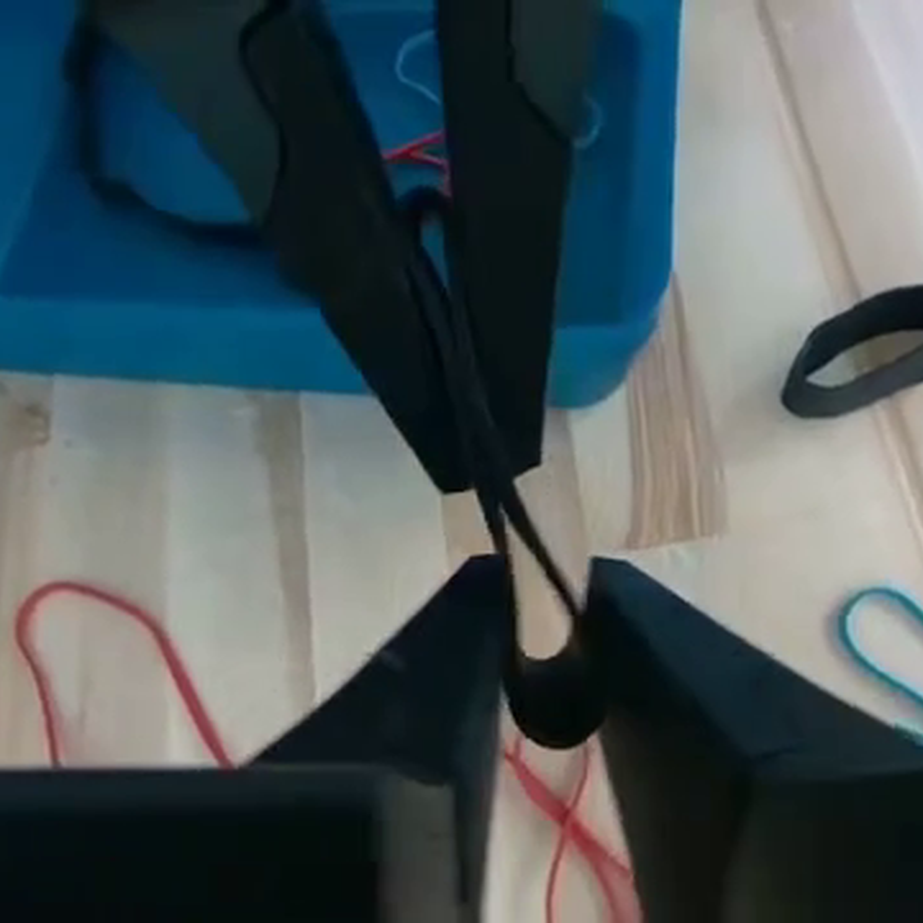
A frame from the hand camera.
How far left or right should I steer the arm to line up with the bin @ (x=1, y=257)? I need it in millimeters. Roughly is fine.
For the bin @ (x=1, y=257): 191 millimeters left.
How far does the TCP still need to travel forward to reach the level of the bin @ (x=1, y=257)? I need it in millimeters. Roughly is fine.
222 millimeters more.
